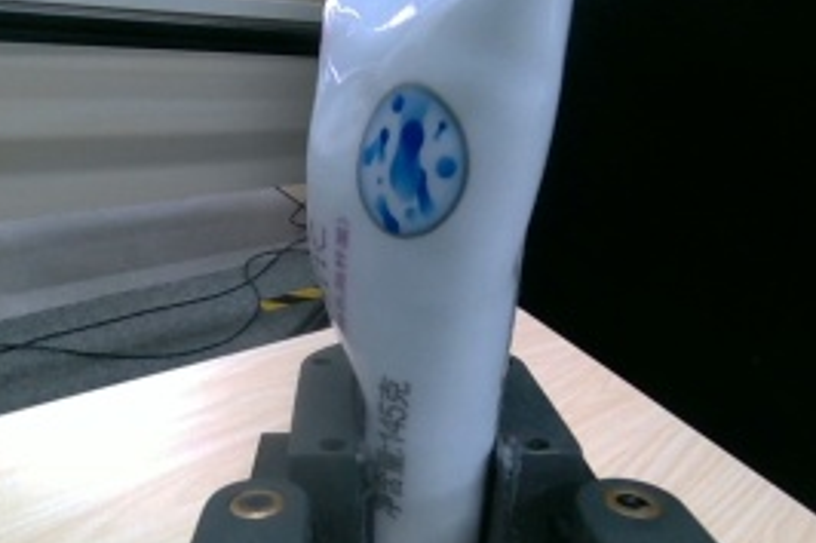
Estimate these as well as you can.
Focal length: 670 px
How wide does the hand have to open to take the blue round logo, in meters? Answer: ~0.011 m
The blue round logo is how far from the camera, in meters? Answer: ~0.067 m
